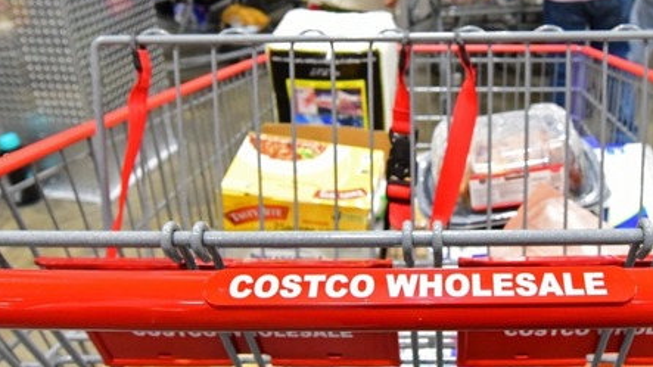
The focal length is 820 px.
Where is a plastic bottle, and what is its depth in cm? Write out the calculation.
Location: (18, 173)
Edges: (3, 133), (31, 204)
Span in pixels = sqrt((31 - 3)**2 + (204 - 133)**2) = 76 px
Real span ~ 24.7 cm
Depth = focal length * real span / span in pixels = 820 * 24.7 / 76 = 266.5 cm
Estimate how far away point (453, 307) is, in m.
0.782
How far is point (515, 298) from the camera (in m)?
0.787
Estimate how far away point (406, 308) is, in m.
0.783
